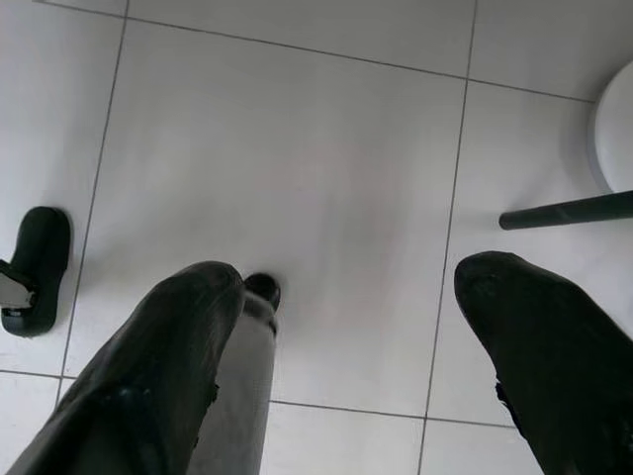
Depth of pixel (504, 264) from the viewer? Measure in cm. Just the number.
8.7
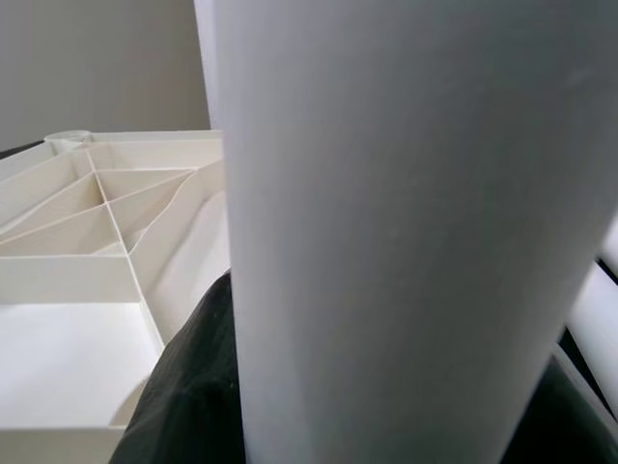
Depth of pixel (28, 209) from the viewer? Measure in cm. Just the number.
32.2
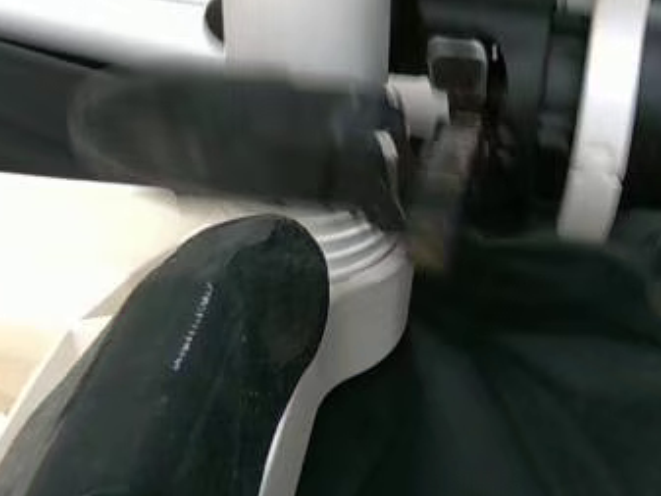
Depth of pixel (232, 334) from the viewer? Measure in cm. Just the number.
7.5
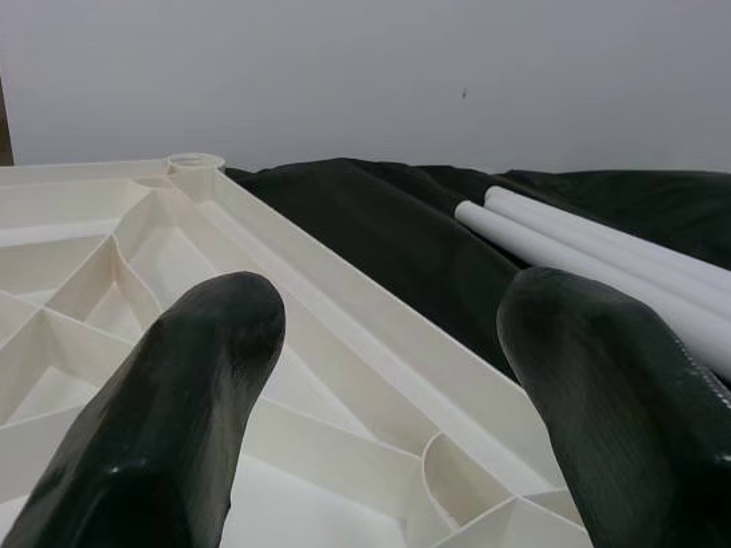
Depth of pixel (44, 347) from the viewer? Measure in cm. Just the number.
25.0
